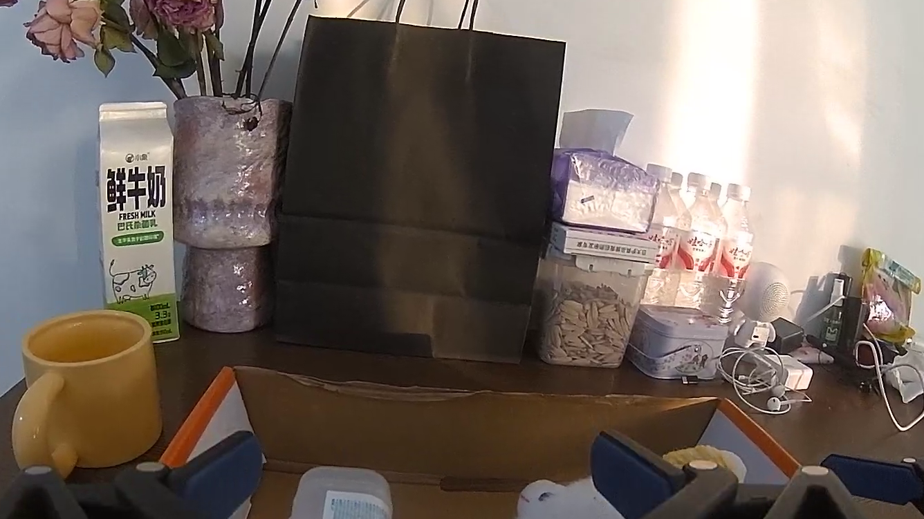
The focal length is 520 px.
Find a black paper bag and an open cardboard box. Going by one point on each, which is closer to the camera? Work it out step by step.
Black paper bag: pixel (417, 193), depth ≈ 48.8 cm
Open cardboard box: pixel (479, 428), depth ≈ 30.9 cm
Compare the depths: 30.9 < 48.8
Closer to the camera: open cardboard box
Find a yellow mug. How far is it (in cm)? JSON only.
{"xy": [92, 386], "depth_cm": 25.9}
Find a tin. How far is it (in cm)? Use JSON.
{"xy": [676, 342], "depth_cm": 51.7}
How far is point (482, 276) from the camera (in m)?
0.508
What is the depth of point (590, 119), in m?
0.509
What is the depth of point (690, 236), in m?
0.583
